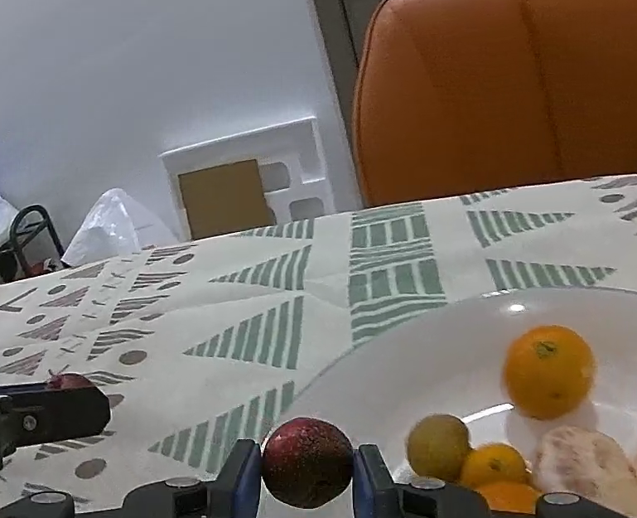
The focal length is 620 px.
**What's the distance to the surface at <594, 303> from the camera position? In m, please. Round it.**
0.26 m

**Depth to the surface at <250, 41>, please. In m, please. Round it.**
1.62 m

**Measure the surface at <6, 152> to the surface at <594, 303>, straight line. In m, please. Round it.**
2.00 m

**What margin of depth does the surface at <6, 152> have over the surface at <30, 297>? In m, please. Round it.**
1.32 m

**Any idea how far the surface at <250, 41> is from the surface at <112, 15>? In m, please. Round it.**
0.42 m

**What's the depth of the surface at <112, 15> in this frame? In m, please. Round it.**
1.62 m

